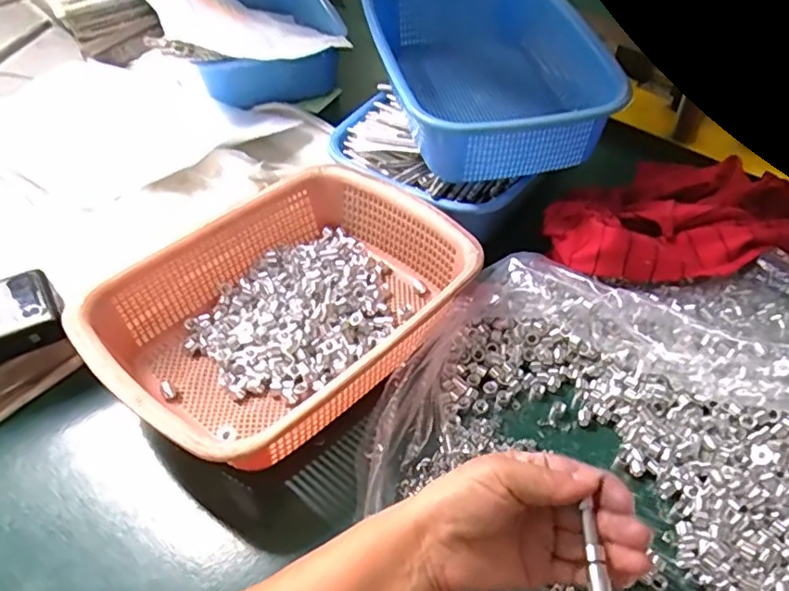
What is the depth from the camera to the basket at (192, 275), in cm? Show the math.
Edge pixels: (136, 415), (424, 201)
Actual span across the line of sight ≈ 30.4 cm
Apparent span = √((424 − 136)² + (415 − 201)²) = 359 px
Focal length ≈ 600 px
Distance = focal length × actual span / apparent span = 600 × 30.4 / 359 = 50.8 cm
